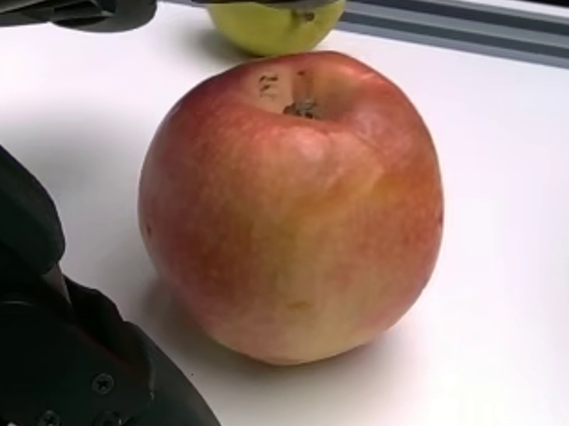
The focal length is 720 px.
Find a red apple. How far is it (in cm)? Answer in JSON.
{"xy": [291, 203], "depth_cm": 12.6}
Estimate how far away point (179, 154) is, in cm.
14.1
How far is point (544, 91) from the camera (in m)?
0.330
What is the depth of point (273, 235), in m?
0.127
